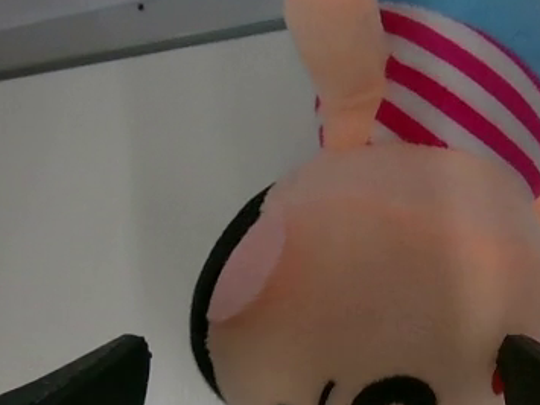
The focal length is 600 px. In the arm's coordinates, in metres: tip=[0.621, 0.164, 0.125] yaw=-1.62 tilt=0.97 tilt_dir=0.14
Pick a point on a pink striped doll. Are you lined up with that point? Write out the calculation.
Pink striped doll: at (362, 291)
Spot straight below the gripper: (322, 346)
Offset right in the picture ≈ 0.013 m
Offset up in the picture ≈ 0.013 m
Picture right, in the arm's axes = (cos(yaw), sin(yaw)) = (cos(-1.62), sin(-1.62)) = (-0.049, -0.999)
Picture up, in the arm's axes = (-sin(yaw), cos(yaw)) = (0.999, -0.049)
Move = offset right * picture right + offset up * picture up = 0.013 * (-0.049, -0.999) + 0.013 * (0.999, -0.049) = (0.012, -0.014) m
Goal = tip + move = (0.621, 0.164) + (0.012, -0.014) = (0.633, 0.150) m
Distance to move = sqrt(0.012^2 + (-0.014)^2) = 0.018 m
Lined up (within 0.02 m)? 0.018 < 0.02, so yes
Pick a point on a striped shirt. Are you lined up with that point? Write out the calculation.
Striped shirt: at (461, 92)
Spot straight below the gripper: (322, 346)
Offset right in the picture ≈ 0.035 m
Offset up in the picture ≈ 0.064 m
Picture right, in the arm's axes = (cos(yaw), sin(yaw)) = (cos(-1.62), sin(-1.62)) = (-0.049, -0.999)
Picture up, in the arm's axes = (-sin(yaw), cos(yaw)) = (0.999, -0.049)
Move = offset right * picture right + offset up * picture up = 0.035 * (-0.049, -0.999) + 0.064 * (0.999, -0.049) = (0.062, -0.038) m
Goal = tip + move = (0.621, 0.164) + (0.062, -0.038) = (0.683, 0.126) m
Distance to move = sqrt(0.062^2 + (-0.038)^2) = 0.073 m
Lined up (within 0.02 m)? 0.073 >= 0.02, so no
